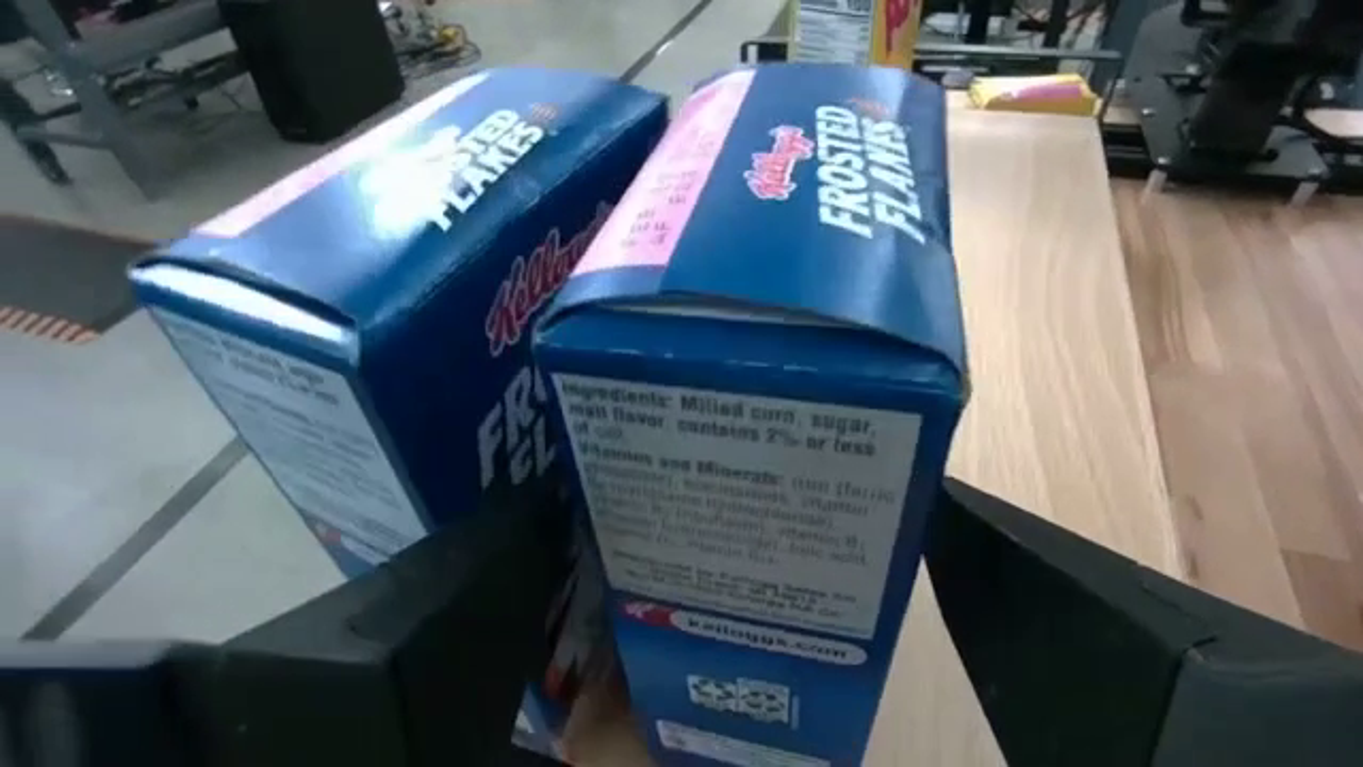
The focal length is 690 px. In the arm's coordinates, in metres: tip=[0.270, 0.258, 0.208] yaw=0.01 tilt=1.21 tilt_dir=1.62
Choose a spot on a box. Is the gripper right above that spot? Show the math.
Box: pixel (750, 339)
Going straight down, the gripper lands at: (750, 509)
Error right in the image ≈ 0.002 m
Error up in the image ≈ -0.016 m (as if seen from straight overhead; perspective puts the point's pixel above the landing spot)
Image right, in the arm's axes = (cos(yaw), sin(yaw)) = (cos(0.01), sin(0.01)) = (1.000, 0.010)
Image up, in the arm's axes = (-sin(yaw), cos(yaw)) = (-0.010, 1.000)
Move = error right × image right + error up × image up = 0.002 × (1.000, 0.010) + (-0.016) × (-0.010, 1.000) = (0.002, -0.016) m
Goal = tip + move = (0.270, 0.258) + (0.002, -0.016) = (0.272, 0.242) m
Distance to move = √(0.002² + (-0.016)²) = 0.016 m
Lined up (within 0.02 m)? 0.016 < 0.02, so yes
